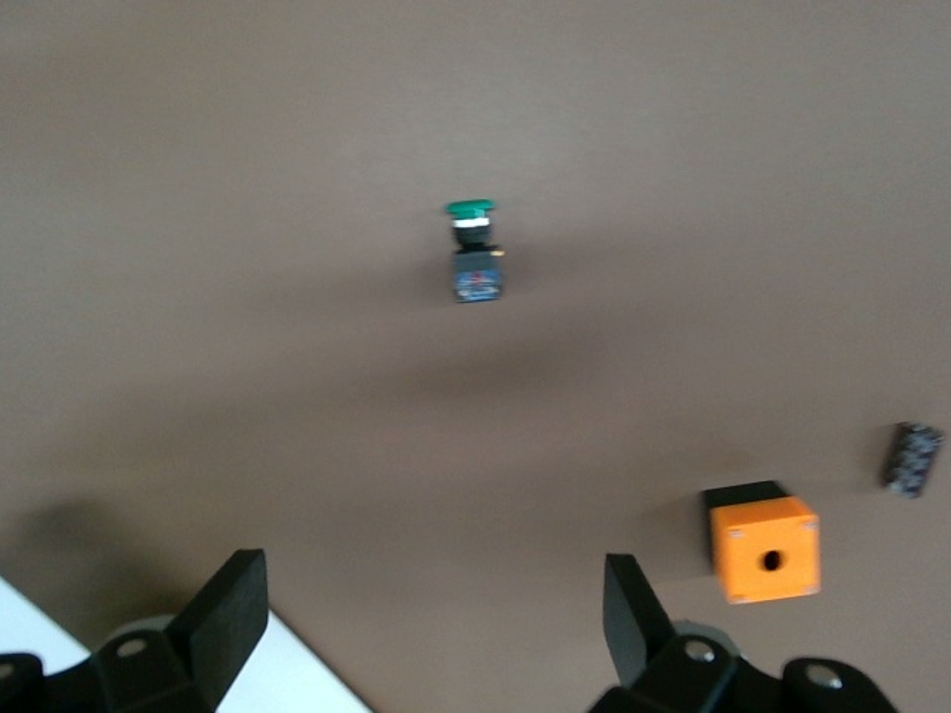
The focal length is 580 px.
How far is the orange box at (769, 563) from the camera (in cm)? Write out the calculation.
Real size ≈ 8.4 cm
Opposite edges: (760, 501), (774, 598)
Size in the image = sqrt((774 - 760)^2 + (598 - 501)^2) = 98 px
Depth = focal length * real size / size in the image = 580 * 8.4 / 98 = 49.7 cm
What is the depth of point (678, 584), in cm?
56.4
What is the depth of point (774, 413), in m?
0.51
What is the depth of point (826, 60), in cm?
43.5
